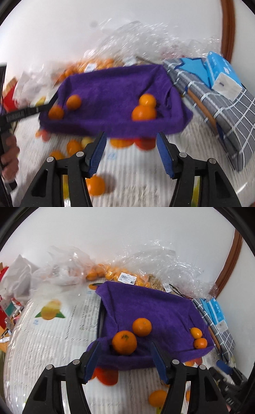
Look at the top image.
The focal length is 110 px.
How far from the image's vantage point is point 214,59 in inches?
7.99

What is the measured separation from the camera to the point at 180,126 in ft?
0.52

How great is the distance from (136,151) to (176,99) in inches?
4.62

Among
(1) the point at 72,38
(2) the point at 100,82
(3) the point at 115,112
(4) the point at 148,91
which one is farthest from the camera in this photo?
(1) the point at 72,38

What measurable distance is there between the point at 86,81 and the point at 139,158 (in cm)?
29.0

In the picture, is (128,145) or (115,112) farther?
(115,112)

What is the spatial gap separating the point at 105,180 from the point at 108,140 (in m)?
0.08

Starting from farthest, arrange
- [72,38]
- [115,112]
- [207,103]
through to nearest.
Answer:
[72,38] > [115,112] > [207,103]

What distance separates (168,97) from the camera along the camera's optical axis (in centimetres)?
20.4

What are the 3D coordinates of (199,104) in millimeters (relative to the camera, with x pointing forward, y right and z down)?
(181, 145, 0)

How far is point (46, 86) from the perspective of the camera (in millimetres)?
418

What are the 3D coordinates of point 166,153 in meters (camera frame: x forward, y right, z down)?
(0.076, 0.032, 0.041)

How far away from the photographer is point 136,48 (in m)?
0.37

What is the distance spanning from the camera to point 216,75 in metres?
0.18

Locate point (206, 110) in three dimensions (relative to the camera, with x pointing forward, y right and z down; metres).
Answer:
(0.162, 0.151, 0.012)

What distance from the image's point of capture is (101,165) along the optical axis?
0.499ft

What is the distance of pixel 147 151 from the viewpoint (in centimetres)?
16.0

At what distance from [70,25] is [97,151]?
0.54 m

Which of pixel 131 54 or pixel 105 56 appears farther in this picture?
pixel 105 56

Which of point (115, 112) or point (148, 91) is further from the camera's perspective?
point (148, 91)

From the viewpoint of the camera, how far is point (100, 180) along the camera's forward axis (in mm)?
120

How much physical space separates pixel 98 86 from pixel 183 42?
379mm

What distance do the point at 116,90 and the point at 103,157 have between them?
17.6 cm
